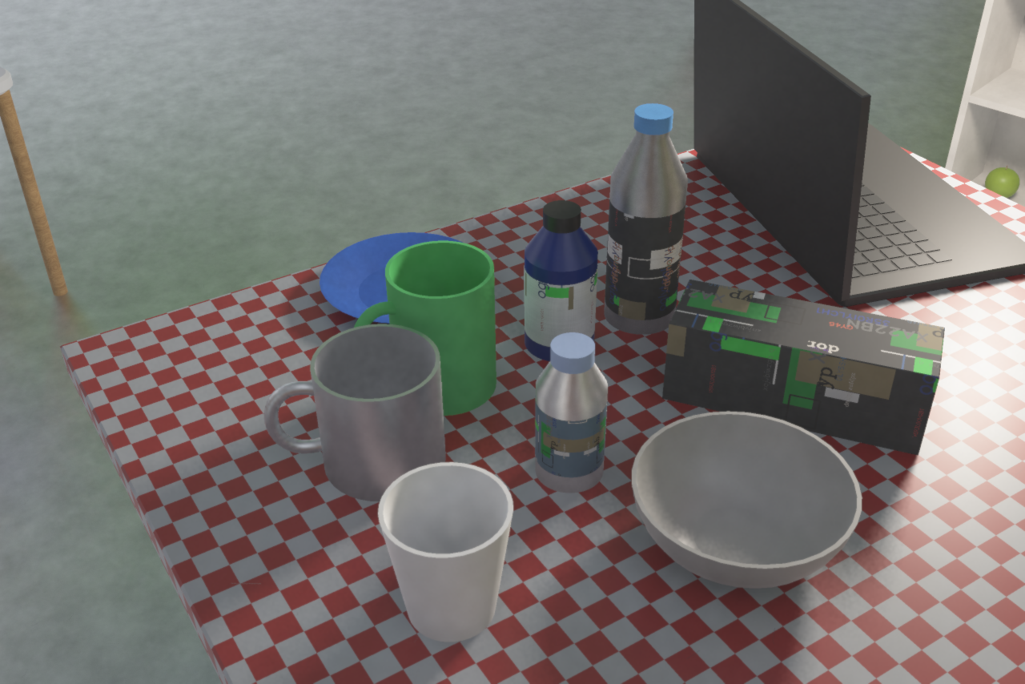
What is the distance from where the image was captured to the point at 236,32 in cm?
342.1

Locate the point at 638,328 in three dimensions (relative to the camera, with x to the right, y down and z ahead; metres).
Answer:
(0.108, -0.011, 0.949)

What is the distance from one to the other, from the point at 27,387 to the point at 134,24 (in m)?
1.870

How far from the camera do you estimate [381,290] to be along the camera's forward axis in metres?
1.004

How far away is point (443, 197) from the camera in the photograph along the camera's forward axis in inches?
100.47

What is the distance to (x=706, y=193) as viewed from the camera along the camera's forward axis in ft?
3.791

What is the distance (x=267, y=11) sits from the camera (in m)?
3.571

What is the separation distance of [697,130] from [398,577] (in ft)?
2.289

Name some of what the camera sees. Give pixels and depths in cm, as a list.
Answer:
- bottle [559, 279]: 87.3 cm

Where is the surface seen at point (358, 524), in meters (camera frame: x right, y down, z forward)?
(-0.107, 0.127, 0.771)

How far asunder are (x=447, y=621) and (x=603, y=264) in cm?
46.1

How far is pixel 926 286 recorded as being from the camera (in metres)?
0.995

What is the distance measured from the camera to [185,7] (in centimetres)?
360.8

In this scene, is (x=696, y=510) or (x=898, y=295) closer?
(x=696, y=510)

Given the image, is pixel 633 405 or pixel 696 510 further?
pixel 633 405

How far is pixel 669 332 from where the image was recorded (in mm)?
841

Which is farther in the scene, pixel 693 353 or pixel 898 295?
pixel 898 295

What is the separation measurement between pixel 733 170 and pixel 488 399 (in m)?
0.414
